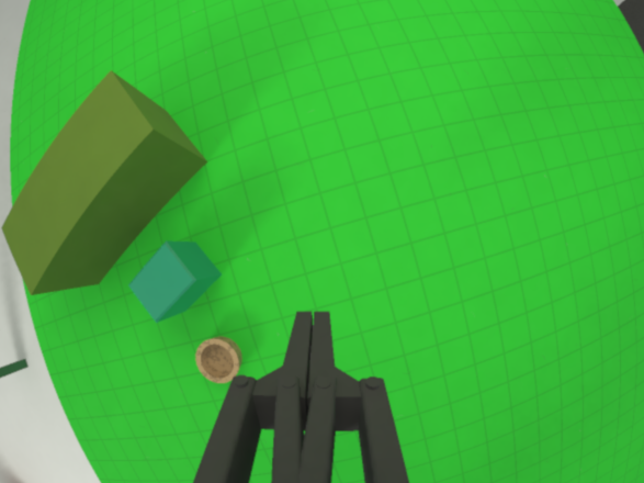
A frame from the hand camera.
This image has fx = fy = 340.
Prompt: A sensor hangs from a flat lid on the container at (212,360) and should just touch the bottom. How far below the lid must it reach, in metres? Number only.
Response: 0.010

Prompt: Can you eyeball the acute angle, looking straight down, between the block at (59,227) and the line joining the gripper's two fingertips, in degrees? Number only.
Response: 41

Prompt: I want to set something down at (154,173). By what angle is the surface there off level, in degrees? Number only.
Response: 90

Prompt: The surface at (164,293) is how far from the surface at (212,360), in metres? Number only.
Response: 0.068

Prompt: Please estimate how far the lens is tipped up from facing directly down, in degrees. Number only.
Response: 4

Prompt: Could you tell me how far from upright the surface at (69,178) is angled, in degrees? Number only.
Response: 90

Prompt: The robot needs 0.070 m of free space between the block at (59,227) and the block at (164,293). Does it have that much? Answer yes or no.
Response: no

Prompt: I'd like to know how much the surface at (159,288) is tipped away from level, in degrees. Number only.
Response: 0

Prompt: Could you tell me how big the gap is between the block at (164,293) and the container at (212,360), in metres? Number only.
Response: 0.026

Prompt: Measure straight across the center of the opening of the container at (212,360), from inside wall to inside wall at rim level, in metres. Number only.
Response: 0.025

